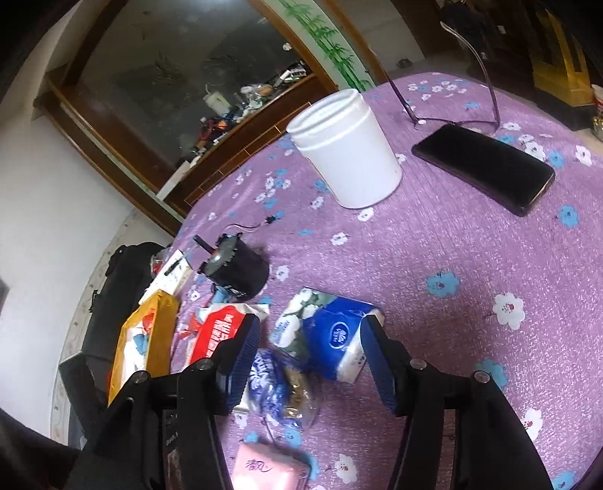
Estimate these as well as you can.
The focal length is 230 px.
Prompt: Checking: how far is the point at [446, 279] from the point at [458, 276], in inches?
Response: 0.4 in

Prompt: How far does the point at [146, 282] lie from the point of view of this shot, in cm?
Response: 119.9 cm

